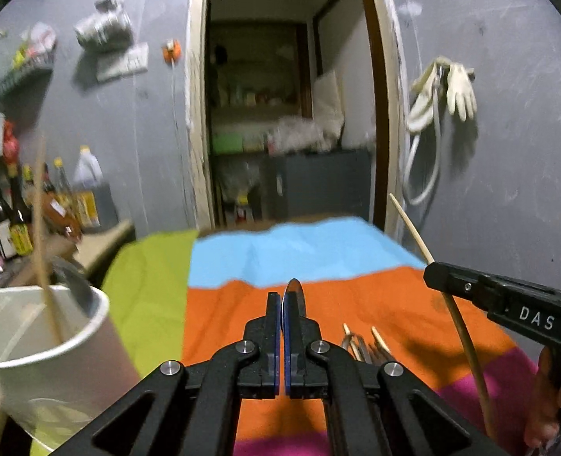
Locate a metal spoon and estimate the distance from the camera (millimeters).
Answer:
(295,285), 135 millimeters

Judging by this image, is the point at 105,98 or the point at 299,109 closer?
the point at 105,98

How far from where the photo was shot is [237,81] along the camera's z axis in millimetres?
1697

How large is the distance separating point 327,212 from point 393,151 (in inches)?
19.35

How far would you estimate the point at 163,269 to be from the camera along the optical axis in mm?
325

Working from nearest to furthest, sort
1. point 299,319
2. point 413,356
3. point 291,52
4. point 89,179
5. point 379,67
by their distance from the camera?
point 299,319 < point 413,356 < point 89,179 < point 379,67 < point 291,52

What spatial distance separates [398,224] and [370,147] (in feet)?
1.605

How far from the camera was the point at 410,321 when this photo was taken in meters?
0.222

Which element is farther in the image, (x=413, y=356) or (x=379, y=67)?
(x=379, y=67)

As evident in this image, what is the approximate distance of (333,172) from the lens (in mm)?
1158

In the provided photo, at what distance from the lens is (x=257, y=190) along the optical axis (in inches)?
64.45

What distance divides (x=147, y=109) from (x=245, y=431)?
2.435 feet

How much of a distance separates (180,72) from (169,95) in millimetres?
79

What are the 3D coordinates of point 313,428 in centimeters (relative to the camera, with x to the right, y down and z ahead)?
(2.4, 14.3, 12.6)

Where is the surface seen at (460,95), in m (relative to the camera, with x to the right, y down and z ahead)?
(0.533, -0.401, 0.481)

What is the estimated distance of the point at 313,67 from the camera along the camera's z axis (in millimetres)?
1658

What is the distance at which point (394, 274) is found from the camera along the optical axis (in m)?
0.301

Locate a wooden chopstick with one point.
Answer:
[39,248]

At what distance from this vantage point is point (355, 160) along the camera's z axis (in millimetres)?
1184
